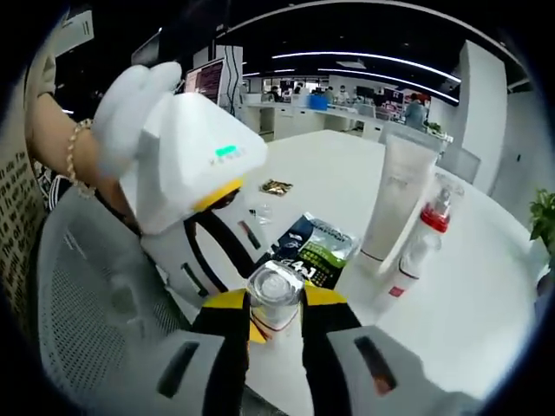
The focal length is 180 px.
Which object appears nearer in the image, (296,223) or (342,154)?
(296,223)

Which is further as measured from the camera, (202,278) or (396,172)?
(396,172)

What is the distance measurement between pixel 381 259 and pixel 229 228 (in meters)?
0.203

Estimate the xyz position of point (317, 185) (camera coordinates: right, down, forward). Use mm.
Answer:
(105, -57, 450)

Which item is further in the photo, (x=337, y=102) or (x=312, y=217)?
(x=337, y=102)

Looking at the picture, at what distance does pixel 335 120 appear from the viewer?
9.536 feet

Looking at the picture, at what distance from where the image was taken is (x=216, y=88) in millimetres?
511

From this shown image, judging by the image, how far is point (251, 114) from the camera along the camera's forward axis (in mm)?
3446

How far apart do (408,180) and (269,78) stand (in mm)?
6228

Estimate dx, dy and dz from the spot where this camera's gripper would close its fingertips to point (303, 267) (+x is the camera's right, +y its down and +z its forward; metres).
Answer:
(0.027, 0.028, 0.114)

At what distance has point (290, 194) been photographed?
16.23 inches

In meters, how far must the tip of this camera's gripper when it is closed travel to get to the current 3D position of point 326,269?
0.130

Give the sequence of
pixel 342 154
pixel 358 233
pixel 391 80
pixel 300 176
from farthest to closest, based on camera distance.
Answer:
pixel 391 80, pixel 342 154, pixel 300 176, pixel 358 233

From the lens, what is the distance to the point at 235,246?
0.451 feet

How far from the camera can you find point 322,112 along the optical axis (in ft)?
7.561

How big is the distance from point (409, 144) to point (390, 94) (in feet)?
16.284

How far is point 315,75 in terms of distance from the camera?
4522 millimetres

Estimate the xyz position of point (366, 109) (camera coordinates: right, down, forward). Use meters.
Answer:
(1.679, -1.825, 2.733)

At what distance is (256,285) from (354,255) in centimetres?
20.4

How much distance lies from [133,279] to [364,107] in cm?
375.3

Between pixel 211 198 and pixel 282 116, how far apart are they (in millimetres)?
3119

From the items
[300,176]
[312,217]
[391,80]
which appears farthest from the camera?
[391,80]

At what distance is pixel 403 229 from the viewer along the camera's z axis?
178mm

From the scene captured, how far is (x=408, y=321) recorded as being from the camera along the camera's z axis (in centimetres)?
15.5

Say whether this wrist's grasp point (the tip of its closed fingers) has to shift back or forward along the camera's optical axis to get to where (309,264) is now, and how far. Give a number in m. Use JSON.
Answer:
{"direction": "forward", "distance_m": 0.118}

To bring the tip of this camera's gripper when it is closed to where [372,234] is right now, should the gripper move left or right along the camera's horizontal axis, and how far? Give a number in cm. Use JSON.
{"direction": "right", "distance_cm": 11.1}

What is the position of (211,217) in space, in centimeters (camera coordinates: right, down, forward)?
(-4.7, 0.7, 12.5)
